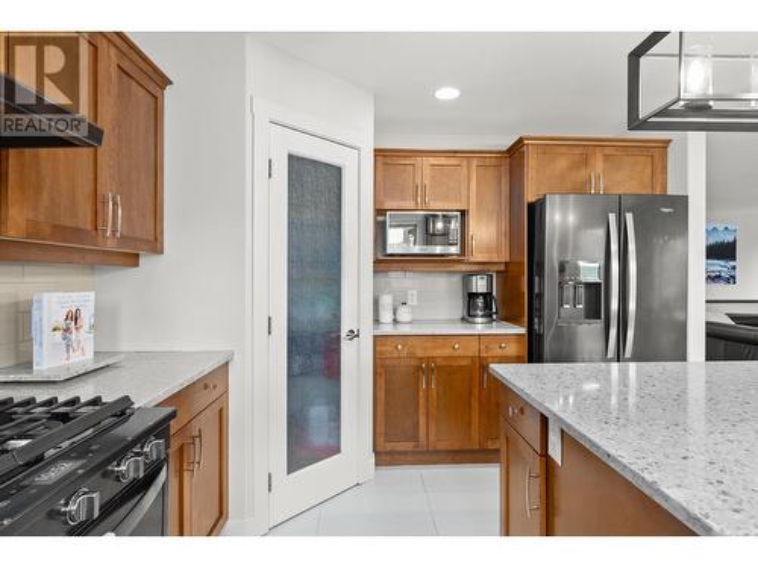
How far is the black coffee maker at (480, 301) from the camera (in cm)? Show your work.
Endpoints: (480, 273), (480, 323)
Real span ~ 40.4 cm
Span in the image = 323 - 273 = 50 px
Focal length ~ 510 px
Distance from the camera = focal length * real span / span in the image = 510 * 40.4 / 50 = 412.1 cm
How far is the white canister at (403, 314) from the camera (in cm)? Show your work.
Endpoints: (404, 302), (404, 323)
Real span ~ 17.3 cm
Span in the image = 323 - 302 = 21 px
Distance from the camera = focal length * real span / span in the image = 510 * 17.3 / 21 = 420.1 cm
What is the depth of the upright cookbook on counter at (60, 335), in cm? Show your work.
Endpoints: (63, 292), (63, 366)
Real span ~ 26.5 cm
Span in the image = 366 - 292 = 74 px
Distance from the camera = focal length * real span / span in the image = 510 * 26.5 / 74 = 182.6 cm
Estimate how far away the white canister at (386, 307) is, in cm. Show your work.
Endpoints: (386, 293), (386, 324)
Real span ~ 24.4 cm
Span in the image = 324 - 293 = 31 px
Distance from the camera = focal length * real span / span in the image = 510 * 24.4 / 31 = 401.4 cm
